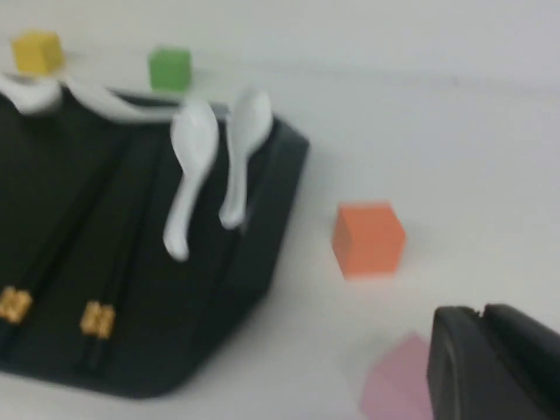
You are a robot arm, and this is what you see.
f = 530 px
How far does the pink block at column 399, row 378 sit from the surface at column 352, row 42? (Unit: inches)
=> About 16.9 in.
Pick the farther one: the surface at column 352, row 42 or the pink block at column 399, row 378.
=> The surface at column 352, row 42.
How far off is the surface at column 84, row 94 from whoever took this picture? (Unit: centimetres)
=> About 46.8 cm.
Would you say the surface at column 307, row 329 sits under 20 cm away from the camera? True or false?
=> False.
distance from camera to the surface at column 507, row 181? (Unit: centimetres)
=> About 45.0 cm.
